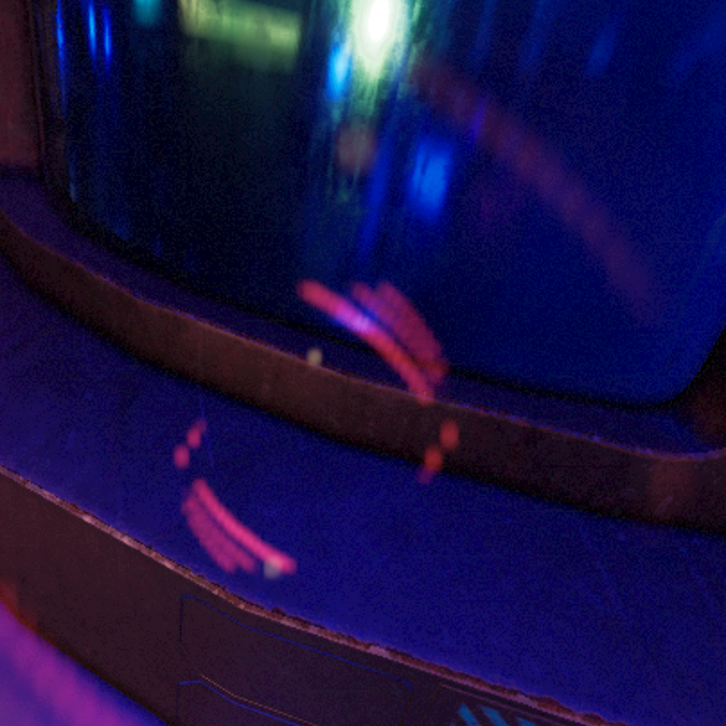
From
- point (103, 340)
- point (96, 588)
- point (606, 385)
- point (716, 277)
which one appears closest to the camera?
point (96, 588)

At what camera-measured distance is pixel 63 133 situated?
2.16 m

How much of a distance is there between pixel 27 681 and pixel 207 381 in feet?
3.50

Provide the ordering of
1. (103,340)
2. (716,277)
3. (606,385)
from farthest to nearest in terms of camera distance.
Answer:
(103,340) > (606,385) > (716,277)

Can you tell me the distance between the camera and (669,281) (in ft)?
5.04

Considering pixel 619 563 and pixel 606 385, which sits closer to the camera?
pixel 619 563

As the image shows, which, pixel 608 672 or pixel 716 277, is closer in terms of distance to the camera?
pixel 608 672

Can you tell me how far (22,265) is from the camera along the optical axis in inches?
85.5

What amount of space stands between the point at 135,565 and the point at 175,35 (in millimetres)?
1417

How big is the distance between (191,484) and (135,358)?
578 millimetres

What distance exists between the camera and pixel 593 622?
1291mm

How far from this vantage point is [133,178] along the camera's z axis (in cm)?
191

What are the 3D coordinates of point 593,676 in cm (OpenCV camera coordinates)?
(49, 67, 119)

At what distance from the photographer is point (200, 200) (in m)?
1.77

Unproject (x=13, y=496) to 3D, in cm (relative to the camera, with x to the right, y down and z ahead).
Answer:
(-95, 36, 143)

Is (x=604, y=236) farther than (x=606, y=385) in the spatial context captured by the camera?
No

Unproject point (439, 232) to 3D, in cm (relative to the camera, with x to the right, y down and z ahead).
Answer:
(18, -31, 154)

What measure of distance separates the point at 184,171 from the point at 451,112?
2.63 feet

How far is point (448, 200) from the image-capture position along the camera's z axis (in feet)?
4.96

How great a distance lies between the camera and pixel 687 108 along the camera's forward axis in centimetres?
139

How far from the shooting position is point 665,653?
1268 mm

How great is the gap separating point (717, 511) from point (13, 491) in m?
1.84

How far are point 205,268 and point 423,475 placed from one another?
937mm
